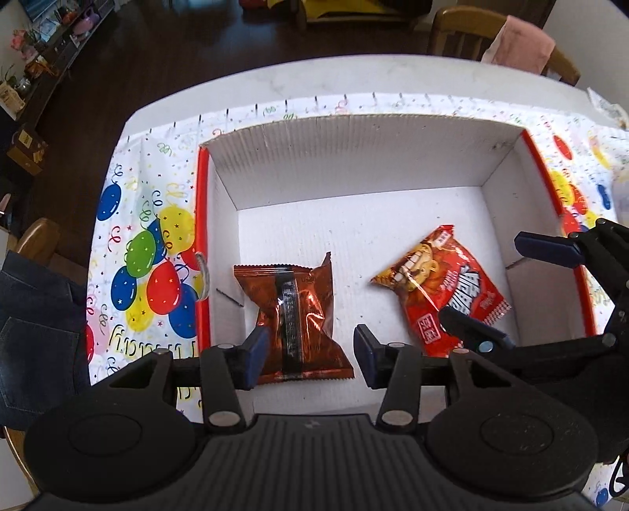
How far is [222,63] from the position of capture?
140.7 cm

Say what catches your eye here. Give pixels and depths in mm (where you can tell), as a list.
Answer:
- white table [314,79]: 350 mm
- glossy brown packet [299,314]: 215 mm
- pink cloth [523,43]
- balloon-print cloth [149,255]: 281 mm
- red packet [444,282]: 230 mm
- white corrugated box [354,156]: 235 mm

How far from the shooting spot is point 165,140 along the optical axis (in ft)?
1.072

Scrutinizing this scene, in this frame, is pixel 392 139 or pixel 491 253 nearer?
pixel 392 139

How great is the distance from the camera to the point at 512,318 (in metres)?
0.247

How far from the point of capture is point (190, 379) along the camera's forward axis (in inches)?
3.49

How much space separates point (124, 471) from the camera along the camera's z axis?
0.036 meters

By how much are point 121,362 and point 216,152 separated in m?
0.232

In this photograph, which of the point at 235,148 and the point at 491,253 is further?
the point at 491,253

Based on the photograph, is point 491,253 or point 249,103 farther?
point 249,103

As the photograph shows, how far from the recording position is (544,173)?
182mm

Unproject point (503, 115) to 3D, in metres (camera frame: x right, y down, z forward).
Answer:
(0.284, -0.218, 0.328)

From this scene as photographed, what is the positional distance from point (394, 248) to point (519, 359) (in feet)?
0.611

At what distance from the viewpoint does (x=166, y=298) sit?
0.267m

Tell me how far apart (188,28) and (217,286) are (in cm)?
251.7

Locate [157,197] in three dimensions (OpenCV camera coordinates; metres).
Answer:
(-0.168, -0.071, 0.286)

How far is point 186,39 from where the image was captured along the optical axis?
5.105ft

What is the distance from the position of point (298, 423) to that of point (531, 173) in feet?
0.877
